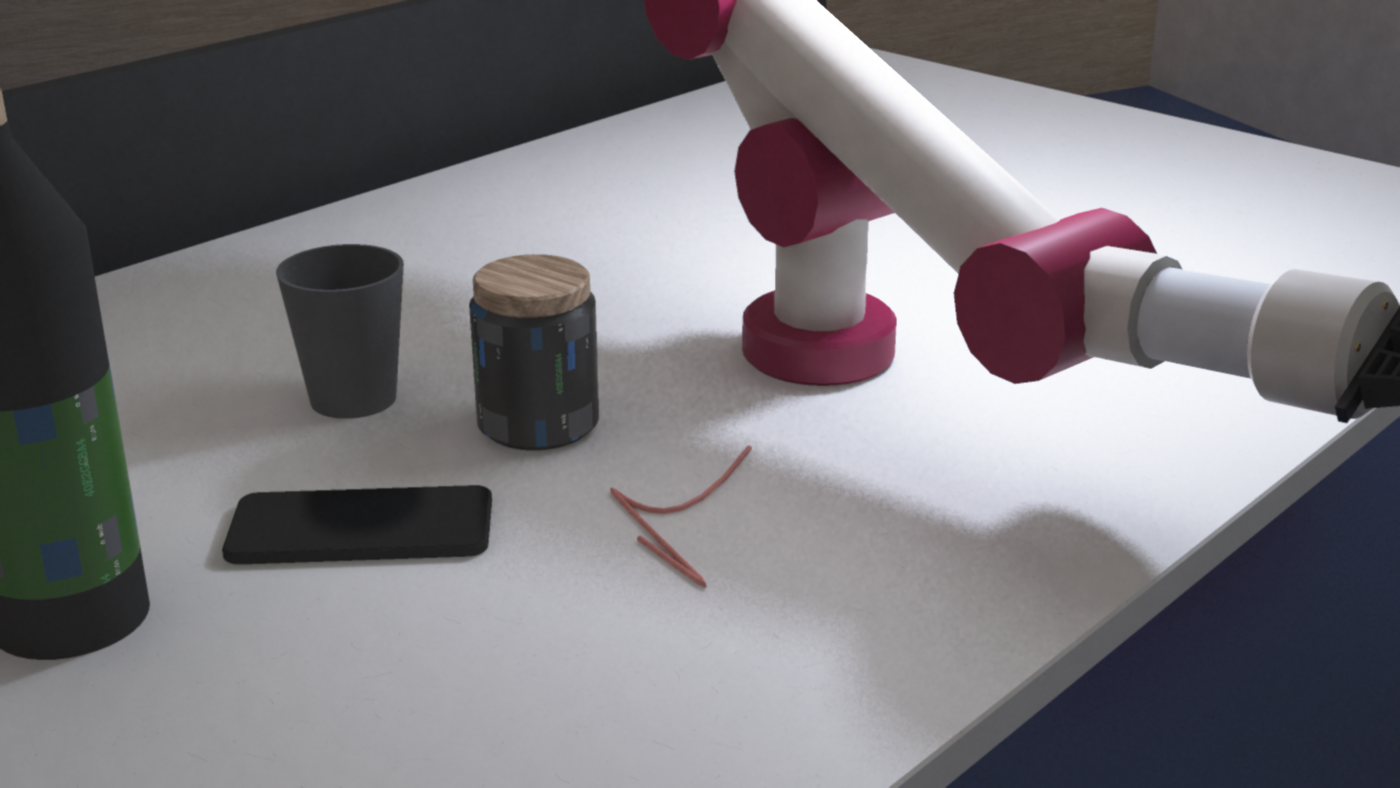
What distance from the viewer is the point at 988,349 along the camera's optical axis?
1065 mm

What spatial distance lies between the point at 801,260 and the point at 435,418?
286 mm

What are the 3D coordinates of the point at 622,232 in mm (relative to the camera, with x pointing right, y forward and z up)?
(-70, 1545, 145)

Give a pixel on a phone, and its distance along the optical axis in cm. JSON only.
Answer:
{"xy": [359, 525], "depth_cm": 107.0}

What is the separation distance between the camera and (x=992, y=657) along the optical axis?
0.957 m

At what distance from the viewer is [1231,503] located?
3.643 feet

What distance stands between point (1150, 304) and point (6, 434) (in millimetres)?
634

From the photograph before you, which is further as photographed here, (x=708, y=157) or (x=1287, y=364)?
(x=708, y=157)

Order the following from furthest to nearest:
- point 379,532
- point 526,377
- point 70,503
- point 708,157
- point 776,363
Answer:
point 708,157 > point 776,363 > point 526,377 > point 379,532 > point 70,503

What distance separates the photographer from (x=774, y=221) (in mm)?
1232

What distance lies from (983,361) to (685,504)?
0.209 metres

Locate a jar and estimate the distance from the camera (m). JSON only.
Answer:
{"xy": [534, 351], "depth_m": 1.135}

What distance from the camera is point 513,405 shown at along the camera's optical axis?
3.788 feet

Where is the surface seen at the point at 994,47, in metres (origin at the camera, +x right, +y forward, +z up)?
(0.822, 4.801, 0.967)

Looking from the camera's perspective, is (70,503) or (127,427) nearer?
(70,503)

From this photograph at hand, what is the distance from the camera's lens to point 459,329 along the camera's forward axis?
135.5 centimetres

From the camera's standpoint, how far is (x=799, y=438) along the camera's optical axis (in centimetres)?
119.1

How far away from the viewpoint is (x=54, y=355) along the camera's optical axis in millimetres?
887

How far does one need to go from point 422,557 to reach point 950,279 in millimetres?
584
